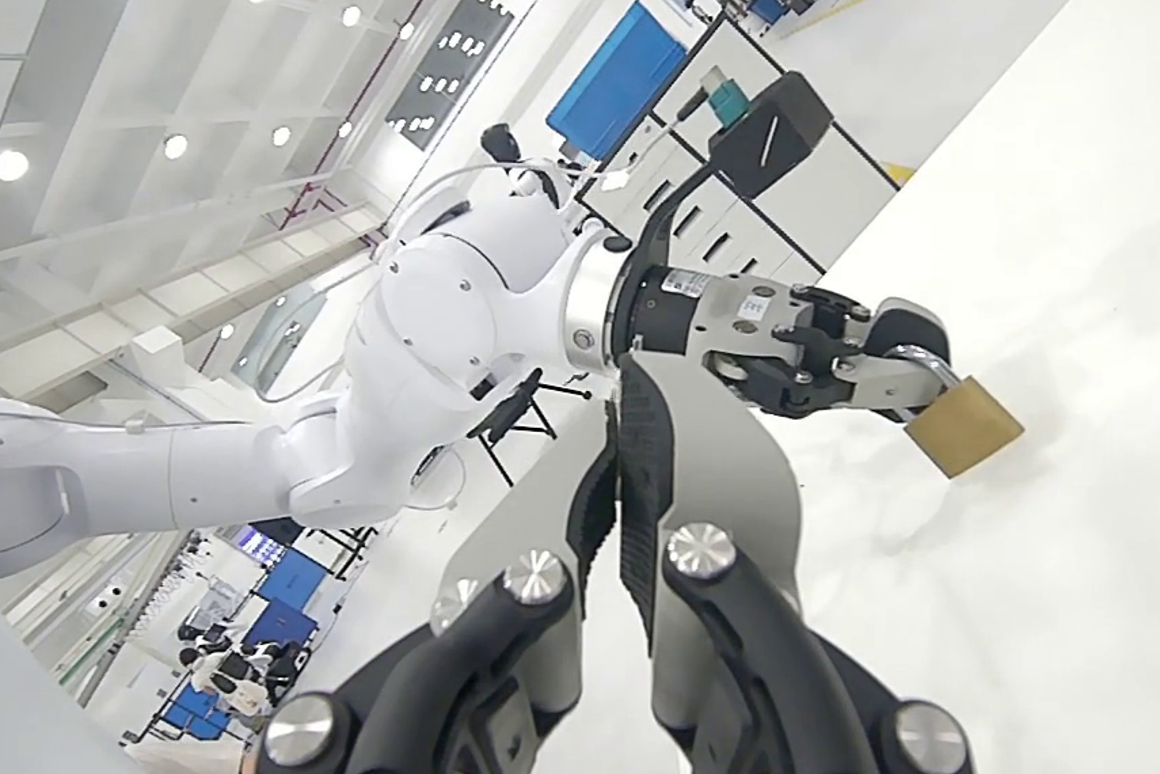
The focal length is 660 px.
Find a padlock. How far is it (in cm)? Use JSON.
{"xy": [965, 422], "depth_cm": 30.2}
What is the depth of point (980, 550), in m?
0.281
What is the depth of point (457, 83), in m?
5.749
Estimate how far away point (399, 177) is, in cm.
590.9
